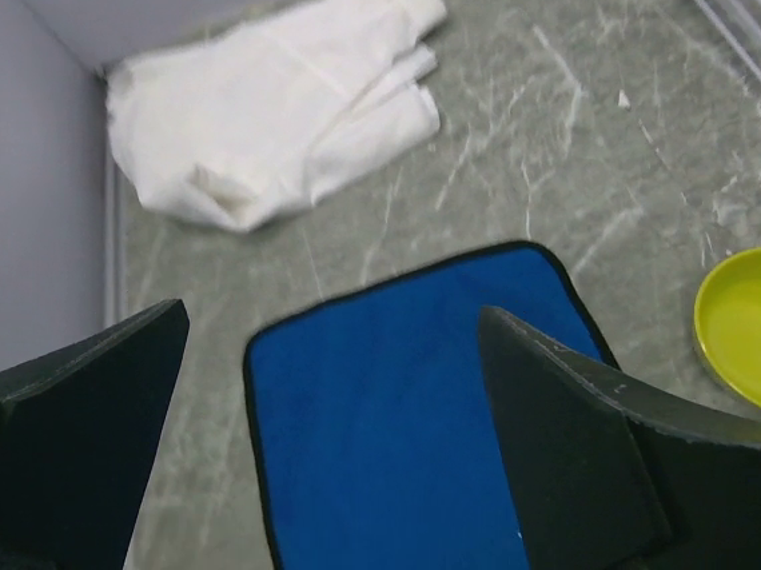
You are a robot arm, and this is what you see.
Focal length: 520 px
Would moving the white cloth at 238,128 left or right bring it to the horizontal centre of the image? right
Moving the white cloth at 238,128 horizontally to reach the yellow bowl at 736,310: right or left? right
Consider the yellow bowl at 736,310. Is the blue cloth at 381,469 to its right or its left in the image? left
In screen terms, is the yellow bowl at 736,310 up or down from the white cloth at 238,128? down
